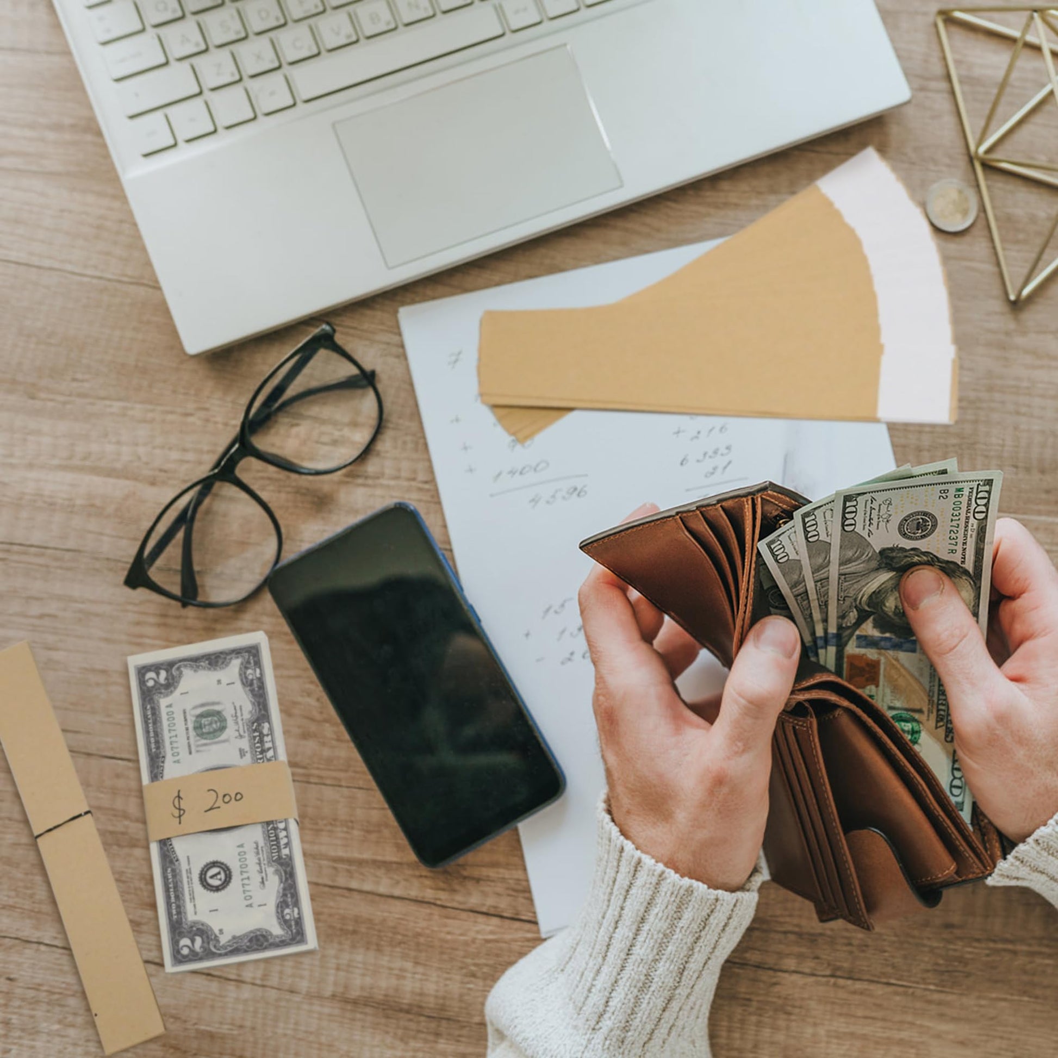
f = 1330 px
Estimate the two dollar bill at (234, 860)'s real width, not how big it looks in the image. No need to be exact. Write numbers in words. Seven centimetres
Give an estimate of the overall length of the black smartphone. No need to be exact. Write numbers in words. Sixteen centimetres
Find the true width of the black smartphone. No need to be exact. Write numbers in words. Eight centimetres
